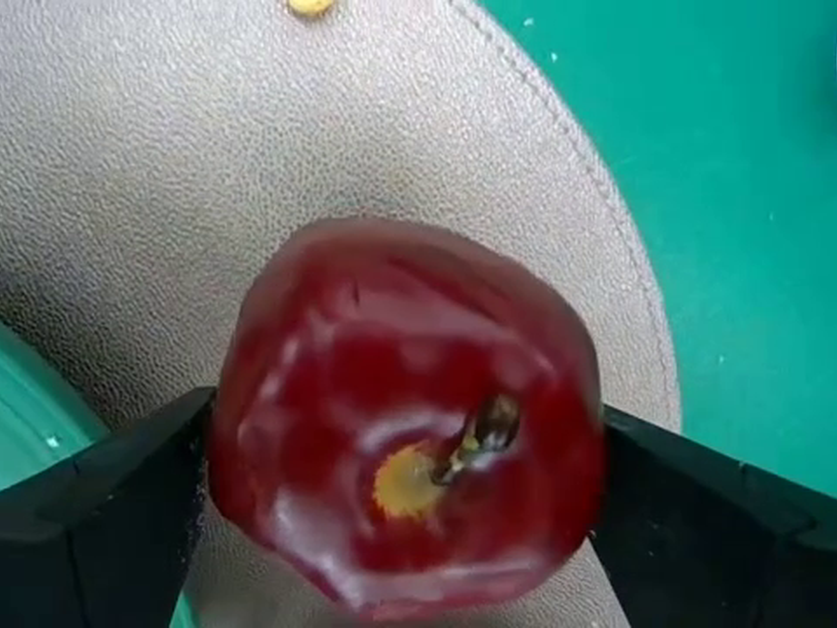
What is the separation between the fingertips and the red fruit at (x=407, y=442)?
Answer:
roughly 1.4 in
